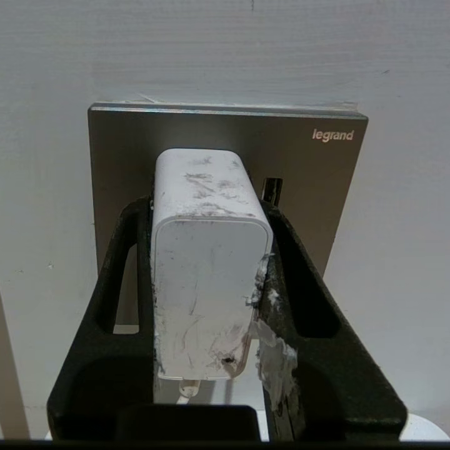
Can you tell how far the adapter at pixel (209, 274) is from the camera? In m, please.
approximately 0.102 metres
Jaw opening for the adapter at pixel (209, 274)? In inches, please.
approximately 1.1 inches
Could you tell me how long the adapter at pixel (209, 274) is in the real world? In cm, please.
approximately 7.0 centimetres
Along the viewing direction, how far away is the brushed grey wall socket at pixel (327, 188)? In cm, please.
approximately 13.6 centimetres
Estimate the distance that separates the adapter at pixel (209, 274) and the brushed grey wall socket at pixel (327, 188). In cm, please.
approximately 6.1 centimetres
